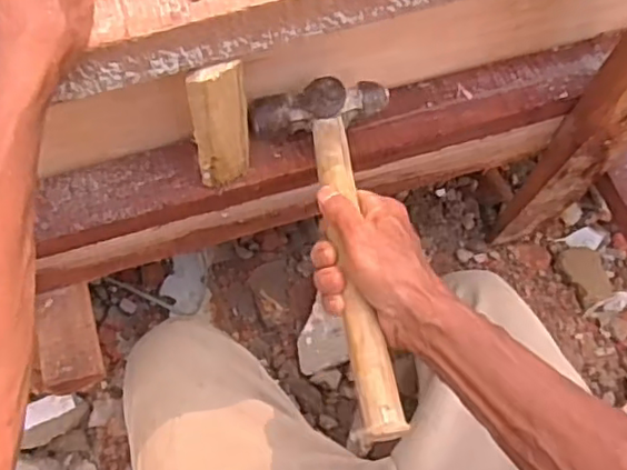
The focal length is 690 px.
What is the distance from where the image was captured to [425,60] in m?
0.600

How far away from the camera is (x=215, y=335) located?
2.262ft

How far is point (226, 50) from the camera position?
460 millimetres

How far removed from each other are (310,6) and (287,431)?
367 mm

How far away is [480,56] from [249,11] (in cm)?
26.6

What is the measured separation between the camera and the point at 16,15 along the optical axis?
0.386m

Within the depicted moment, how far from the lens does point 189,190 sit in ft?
1.912

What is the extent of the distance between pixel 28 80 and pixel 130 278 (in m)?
0.477

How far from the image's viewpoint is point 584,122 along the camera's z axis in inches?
25.04

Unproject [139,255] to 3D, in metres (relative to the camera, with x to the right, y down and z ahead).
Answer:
(-0.166, 0.019, 0.649)

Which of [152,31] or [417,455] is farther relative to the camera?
[417,455]

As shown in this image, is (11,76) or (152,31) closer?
(11,76)

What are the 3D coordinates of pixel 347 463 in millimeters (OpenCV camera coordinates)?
(29, 198, 595)

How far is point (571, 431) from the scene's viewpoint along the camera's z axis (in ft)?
1.300

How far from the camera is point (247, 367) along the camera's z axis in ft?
2.200

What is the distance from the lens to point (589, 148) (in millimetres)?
661

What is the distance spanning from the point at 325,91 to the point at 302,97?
0.77 inches

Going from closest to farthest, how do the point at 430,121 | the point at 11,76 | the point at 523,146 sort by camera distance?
1. the point at 11,76
2. the point at 430,121
3. the point at 523,146

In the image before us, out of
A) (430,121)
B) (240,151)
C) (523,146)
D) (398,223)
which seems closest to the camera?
(398,223)

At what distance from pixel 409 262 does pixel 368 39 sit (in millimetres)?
224

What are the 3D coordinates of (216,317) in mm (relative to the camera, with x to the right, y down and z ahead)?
(-115, 97, 805)

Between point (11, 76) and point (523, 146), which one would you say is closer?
point (11, 76)

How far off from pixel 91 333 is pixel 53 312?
0.144ft
